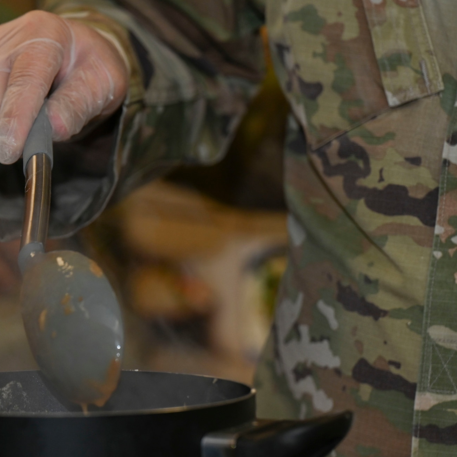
How far is the gray serving spoon at (64, 295) from where the picture was taken? (in mm) Roughly 643mm from the viewpoint.
For the gray serving spoon at (64, 295), is its width over 30mm? Return a boolean. true
